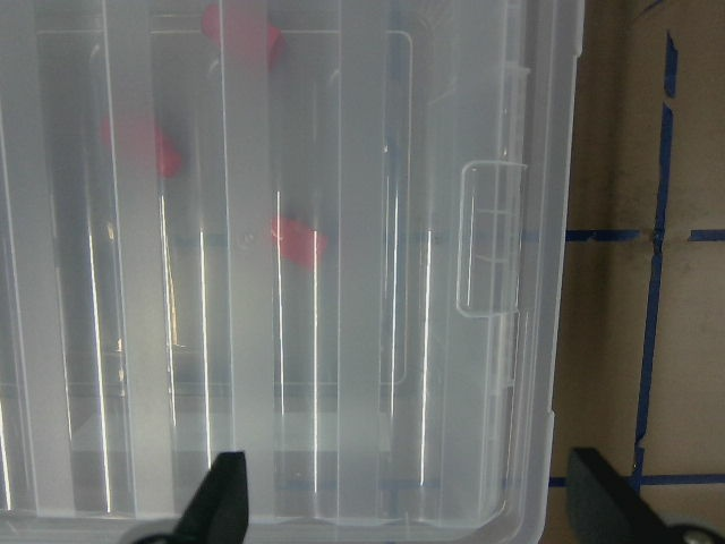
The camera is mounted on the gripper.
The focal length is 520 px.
front-most of pixel column 534, row 121, pixel column 586, row 68: pixel column 534, row 121
pixel column 508, row 478 distance to camera: 31.7 cm
proximity winner pixel column 654, row 207 vs pixel column 552, row 200: pixel column 552, row 200
distance from camera to pixel column 634, row 330: 48.3 cm
pixel column 537, row 397 distance from viewpoint: 30.9 cm
straight-line distance pixel column 508, row 478 to pixel column 534, row 121: 21.0 cm
